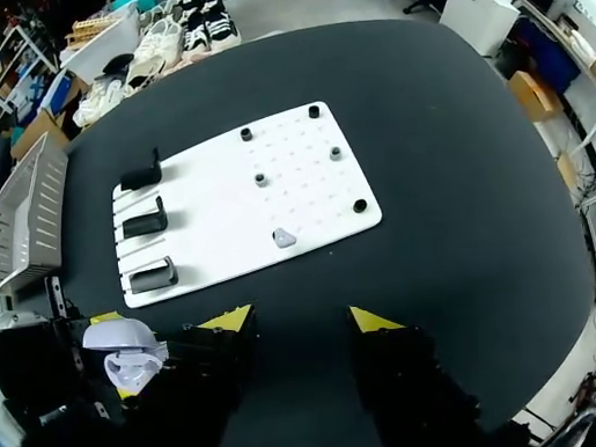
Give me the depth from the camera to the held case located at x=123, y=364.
about 8.3 cm

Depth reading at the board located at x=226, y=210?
about 24.0 cm

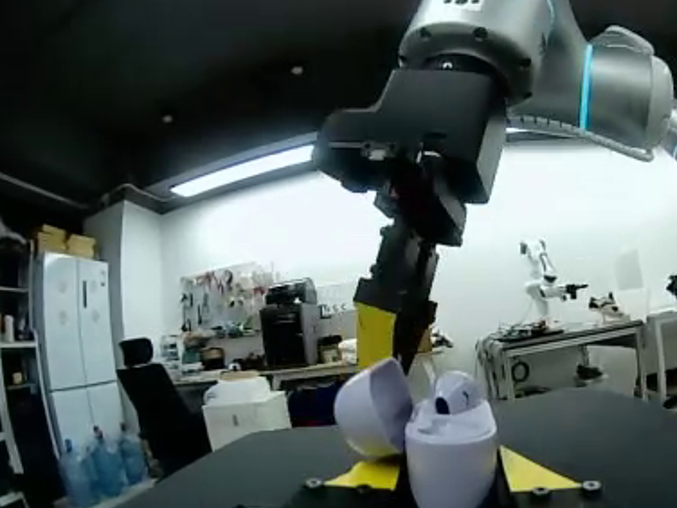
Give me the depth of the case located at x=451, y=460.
about 7.2 cm

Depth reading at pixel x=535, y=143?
about 311.1 cm

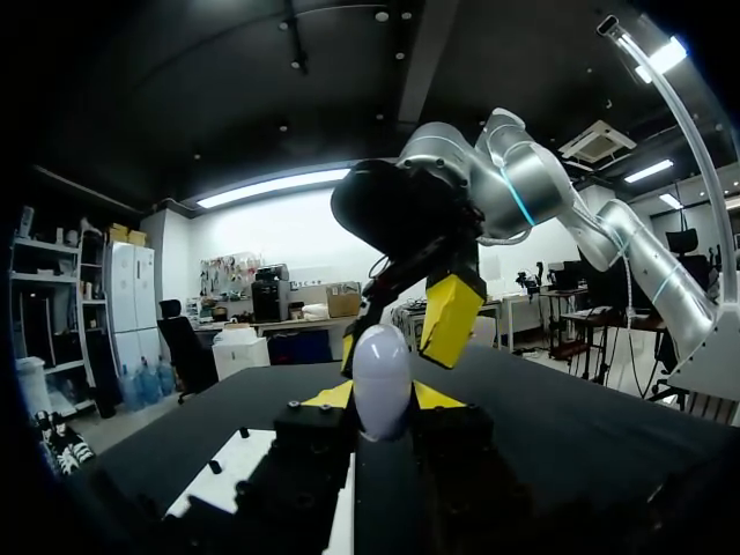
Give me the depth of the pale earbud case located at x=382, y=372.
about 9.0 cm

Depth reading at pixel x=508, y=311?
about 274.6 cm

